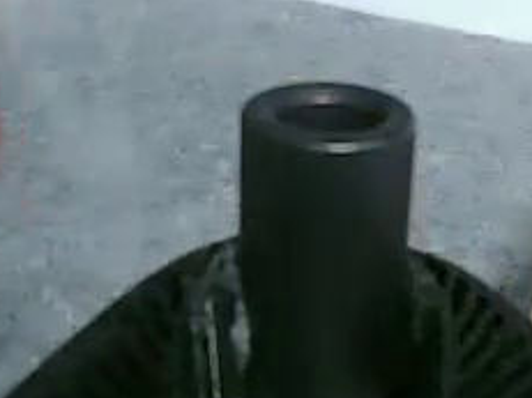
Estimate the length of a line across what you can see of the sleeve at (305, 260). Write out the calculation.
Real size ≈ 1.8 cm
Edges: (235, 260), (408, 262)
Size in the image = √((408 - 235)² + (262 - 260)²) = 173 px
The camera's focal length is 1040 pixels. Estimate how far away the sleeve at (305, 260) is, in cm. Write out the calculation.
Depth = focal length · real size / size in the image = 1040 · 1.8 / 173 = 10.8 cm
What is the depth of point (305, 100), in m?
0.114
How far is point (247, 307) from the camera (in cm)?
11.1
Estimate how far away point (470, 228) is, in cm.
36.2
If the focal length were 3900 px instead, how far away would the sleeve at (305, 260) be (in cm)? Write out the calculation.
Depth = focal length · real size / size in the image = 3900 · 1.8 / 173 = 40.6 cm
